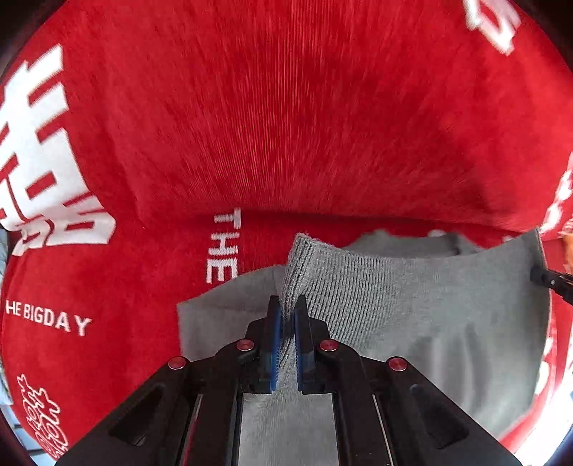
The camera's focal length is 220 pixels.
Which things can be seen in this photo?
A grey garment, a red fabric surface with white printing, and black gripper fingers are in view.
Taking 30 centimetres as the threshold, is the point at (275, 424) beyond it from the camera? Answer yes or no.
no
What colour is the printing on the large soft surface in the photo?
The printing is white.
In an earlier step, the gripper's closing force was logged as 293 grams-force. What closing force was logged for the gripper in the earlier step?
The logged closing force was 293 grams-force.
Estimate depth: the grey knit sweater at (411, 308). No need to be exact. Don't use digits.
sixteen centimetres
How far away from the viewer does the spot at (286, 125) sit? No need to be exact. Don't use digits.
fourteen centimetres
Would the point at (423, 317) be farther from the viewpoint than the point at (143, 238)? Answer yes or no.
no
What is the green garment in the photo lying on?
The garment is grey rather than green, and it is lying on a red printed fabric surface.
